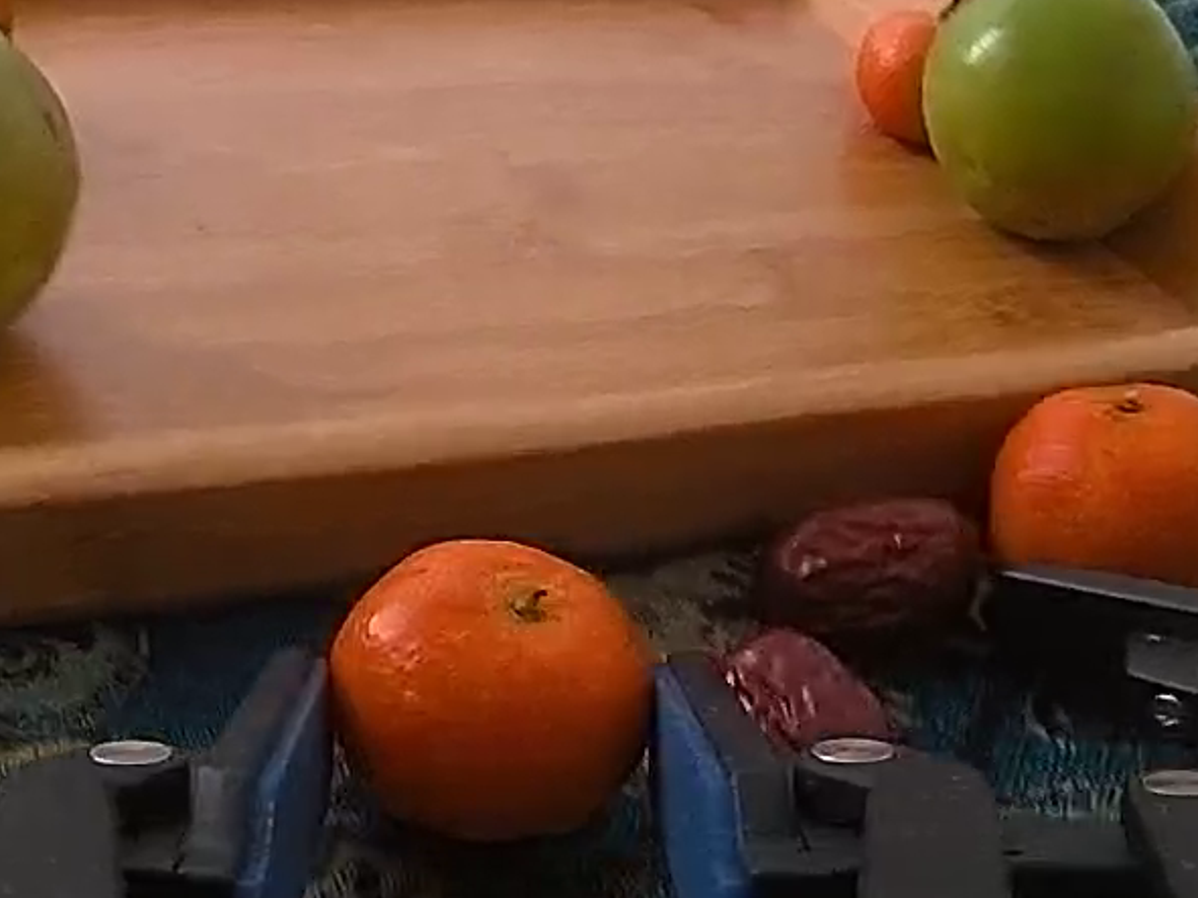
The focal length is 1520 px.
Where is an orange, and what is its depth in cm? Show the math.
Location: (491, 684)
Endpoints: (490, 542), (490, 838)
Size in pixels = 838 − 542 = 296 px
Actual size ≈ 3.1 cm
Depth = focal length × actual size ÷ size in pixels = 1520 × 3.1 ÷ 296 = 15.9 cm
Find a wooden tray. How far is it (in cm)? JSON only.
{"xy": [459, 226], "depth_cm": 29.0}
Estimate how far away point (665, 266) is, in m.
0.284
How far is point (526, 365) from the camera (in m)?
0.252
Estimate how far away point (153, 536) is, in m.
0.188
